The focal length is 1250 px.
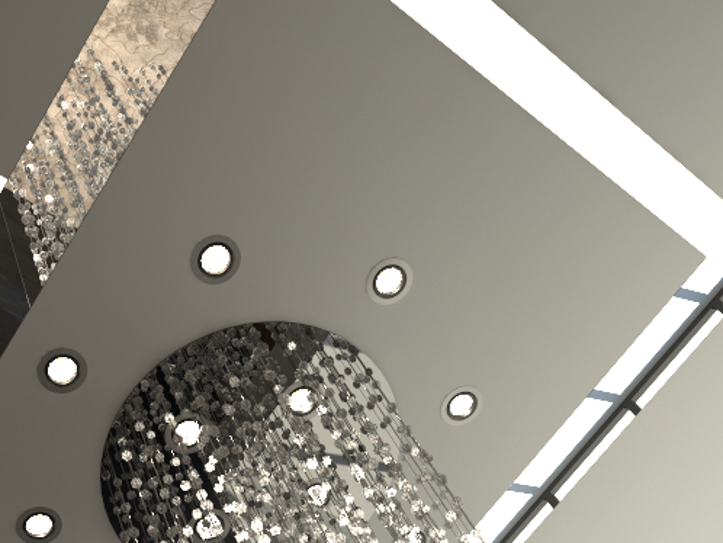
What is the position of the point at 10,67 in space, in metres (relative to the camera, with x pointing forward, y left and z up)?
(4.33, 1.14, 0.64)

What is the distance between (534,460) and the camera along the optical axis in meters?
5.76

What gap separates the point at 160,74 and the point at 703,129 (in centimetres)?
215

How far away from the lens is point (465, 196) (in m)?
5.09

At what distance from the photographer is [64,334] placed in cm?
475

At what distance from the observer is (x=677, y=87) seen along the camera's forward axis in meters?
5.20

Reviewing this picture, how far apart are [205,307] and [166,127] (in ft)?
2.27

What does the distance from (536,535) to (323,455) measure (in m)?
1.47

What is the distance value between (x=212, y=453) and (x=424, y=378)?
1.17 meters

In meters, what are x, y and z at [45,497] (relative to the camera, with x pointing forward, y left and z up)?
(4.99, 1.28, -0.88)

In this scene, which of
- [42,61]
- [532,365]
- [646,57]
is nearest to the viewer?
[42,61]

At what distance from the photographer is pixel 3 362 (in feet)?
15.4

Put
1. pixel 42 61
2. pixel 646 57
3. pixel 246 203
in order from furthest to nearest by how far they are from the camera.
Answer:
pixel 646 57, pixel 246 203, pixel 42 61

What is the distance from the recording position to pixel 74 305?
4.72 metres

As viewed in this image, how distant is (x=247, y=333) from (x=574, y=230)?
137 cm

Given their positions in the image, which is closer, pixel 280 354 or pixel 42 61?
pixel 42 61

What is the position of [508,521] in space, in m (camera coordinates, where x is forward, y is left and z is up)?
(5.86, -0.70, -1.14)

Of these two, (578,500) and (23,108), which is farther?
(578,500)

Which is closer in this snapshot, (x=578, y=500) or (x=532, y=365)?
(x=532, y=365)

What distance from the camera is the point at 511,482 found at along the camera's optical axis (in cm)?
577

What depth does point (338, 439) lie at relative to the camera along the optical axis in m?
4.53

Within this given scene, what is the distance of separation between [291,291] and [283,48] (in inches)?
34.7

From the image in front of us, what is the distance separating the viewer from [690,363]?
5806mm
